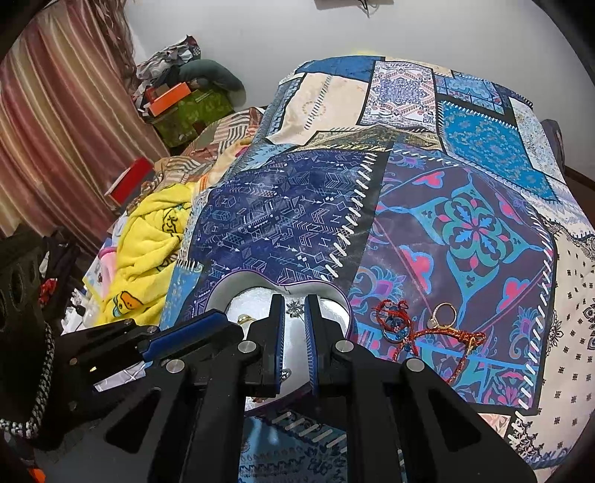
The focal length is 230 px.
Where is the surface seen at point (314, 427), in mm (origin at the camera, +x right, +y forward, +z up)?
(16, 114, -118)

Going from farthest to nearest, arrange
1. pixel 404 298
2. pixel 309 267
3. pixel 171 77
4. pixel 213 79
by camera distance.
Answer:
pixel 213 79 > pixel 171 77 > pixel 309 267 > pixel 404 298

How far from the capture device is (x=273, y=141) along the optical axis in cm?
39.7

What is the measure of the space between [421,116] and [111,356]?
0.580 metres

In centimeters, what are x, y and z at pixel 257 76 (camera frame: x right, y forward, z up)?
(-22.1, 123.6, 115.1)

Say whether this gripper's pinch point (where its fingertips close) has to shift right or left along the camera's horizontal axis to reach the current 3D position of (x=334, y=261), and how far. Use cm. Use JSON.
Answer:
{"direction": "right", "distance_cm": 3.5}

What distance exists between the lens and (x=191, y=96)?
3.744ft

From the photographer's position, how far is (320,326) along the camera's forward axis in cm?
9.0

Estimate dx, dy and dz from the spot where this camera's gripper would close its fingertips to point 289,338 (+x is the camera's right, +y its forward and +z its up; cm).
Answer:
(-0.2, 0.4, -2.0)

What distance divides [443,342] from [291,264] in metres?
0.137

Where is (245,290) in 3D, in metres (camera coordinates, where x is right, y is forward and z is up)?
(-0.033, 0.165, -0.033)

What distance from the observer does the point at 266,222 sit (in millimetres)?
221

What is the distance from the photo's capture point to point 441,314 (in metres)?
0.136

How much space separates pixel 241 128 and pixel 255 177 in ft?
2.414

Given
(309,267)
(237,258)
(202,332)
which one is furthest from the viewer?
(237,258)

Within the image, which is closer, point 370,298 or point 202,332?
point 202,332

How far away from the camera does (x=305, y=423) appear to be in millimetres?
117

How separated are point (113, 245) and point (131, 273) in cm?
43.4

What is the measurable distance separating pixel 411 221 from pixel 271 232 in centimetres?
12.6

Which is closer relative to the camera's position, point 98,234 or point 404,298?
point 404,298

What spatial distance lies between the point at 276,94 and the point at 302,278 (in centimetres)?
52.6

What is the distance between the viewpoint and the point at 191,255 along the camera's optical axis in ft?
0.881

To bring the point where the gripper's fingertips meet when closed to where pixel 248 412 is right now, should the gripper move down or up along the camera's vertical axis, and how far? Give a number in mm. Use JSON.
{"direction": "down", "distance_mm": 57}

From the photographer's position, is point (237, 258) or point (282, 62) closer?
point (237, 258)

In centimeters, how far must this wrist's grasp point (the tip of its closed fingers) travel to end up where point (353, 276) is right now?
6.5

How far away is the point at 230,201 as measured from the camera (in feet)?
0.845

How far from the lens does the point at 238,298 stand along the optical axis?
0.162 metres
